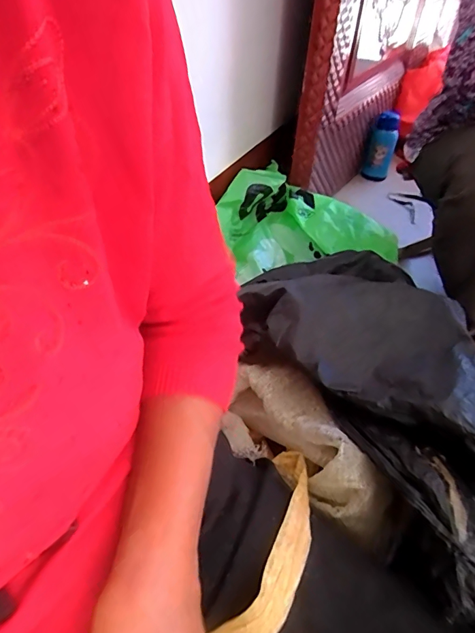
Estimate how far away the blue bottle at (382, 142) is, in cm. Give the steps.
Endpoints: (390, 110), (370, 180)
Actual span ≈ 22.9 cm
Span in pixels = √((390 - 370)² + (180 - 110)²) = 73 px
Focal length ≈ 440 px
Distance = focal length · actual span / span in pixels = 440 · 22.9 / 73 = 138.0 cm
